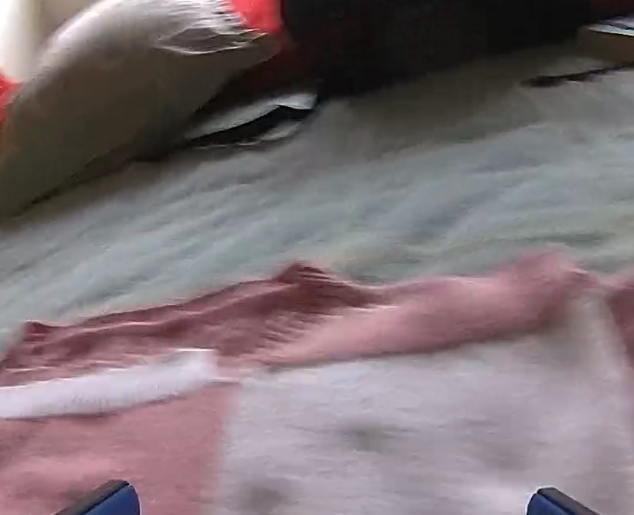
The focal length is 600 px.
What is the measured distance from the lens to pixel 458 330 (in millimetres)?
222

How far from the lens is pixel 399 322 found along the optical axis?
23.6cm

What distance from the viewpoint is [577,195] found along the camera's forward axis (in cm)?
32.8

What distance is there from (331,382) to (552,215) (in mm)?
172

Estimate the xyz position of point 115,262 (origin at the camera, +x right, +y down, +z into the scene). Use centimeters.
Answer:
(-15.3, 0.1, 44.2)

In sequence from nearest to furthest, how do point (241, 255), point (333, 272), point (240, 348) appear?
point (240, 348), point (333, 272), point (241, 255)

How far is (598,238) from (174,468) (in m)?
0.227

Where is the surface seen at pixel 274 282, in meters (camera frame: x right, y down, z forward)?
(-0.022, 0.013, 0.319)

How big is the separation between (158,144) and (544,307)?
0.593 metres

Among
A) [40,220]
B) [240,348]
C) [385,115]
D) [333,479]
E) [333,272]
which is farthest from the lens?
[40,220]

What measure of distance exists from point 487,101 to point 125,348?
36.9 cm

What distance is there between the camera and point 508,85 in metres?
0.534

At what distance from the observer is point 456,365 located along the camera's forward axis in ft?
0.683

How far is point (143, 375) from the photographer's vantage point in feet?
0.868

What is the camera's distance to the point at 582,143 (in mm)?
386

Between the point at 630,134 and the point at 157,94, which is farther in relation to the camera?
the point at 157,94

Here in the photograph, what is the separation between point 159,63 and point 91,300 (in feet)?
1.342

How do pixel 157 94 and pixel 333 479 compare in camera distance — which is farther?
pixel 157 94

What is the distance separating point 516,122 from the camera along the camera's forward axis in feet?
1.480

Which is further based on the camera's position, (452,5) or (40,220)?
(40,220)

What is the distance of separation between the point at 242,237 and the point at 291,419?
0.709 feet

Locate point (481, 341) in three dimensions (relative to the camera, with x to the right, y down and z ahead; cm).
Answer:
(6.1, 3.0, 21.4)

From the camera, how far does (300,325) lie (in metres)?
0.279
